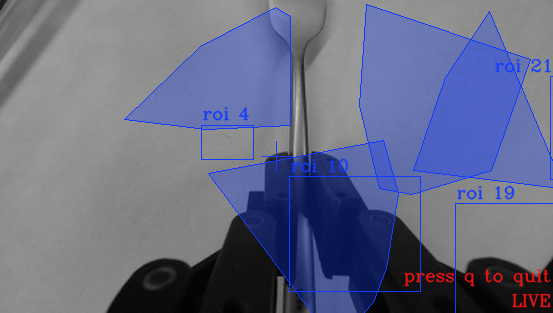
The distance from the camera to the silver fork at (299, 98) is 9.4 centimetres.
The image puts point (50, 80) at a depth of 12.6 centimetres.
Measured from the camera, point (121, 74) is 12.6 centimetres away.
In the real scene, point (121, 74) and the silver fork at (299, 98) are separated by 8.5 centimetres, point to point.
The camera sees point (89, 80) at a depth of 12.6 centimetres.
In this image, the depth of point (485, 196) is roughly 12.8 centimetres.
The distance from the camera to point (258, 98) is 12.7 centimetres.
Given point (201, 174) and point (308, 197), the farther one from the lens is point (201, 174).
